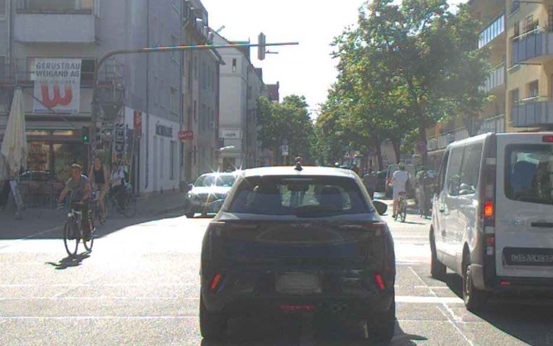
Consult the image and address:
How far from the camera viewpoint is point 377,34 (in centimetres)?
4804

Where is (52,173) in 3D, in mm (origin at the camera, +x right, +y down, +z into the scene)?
(-9356, 34, 40679)

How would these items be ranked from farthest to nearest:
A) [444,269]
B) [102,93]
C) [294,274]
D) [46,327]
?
[102,93]
[444,269]
[46,327]
[294,274]

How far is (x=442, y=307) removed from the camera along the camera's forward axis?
10.8 meters

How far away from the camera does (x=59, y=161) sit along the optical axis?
136 feet

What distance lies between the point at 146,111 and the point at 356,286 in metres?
37.8

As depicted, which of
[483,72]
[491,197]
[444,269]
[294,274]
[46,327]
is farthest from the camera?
[483,72]

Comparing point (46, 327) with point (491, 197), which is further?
point (491, 197)

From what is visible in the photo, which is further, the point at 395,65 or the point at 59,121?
the point at 395,65

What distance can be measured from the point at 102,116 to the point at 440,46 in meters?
16.6

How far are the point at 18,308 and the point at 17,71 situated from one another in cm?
3118

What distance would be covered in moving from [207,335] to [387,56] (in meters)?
40.2

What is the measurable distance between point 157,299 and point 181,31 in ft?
152

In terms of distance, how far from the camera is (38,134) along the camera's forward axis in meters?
38.1

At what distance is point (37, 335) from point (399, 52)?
39874mm

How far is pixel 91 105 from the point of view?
39.2m

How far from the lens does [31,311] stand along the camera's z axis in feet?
35.3

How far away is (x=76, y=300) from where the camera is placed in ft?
37.7

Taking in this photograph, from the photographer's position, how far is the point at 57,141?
38.2m

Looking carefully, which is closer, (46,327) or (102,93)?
(46,327)

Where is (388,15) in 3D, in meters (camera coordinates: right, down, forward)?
(5.74, -7.66, 48.70)

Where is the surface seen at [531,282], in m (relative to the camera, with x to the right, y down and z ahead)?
(2.65, 1.08, 9.81)

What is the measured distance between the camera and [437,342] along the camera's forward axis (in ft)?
28.6
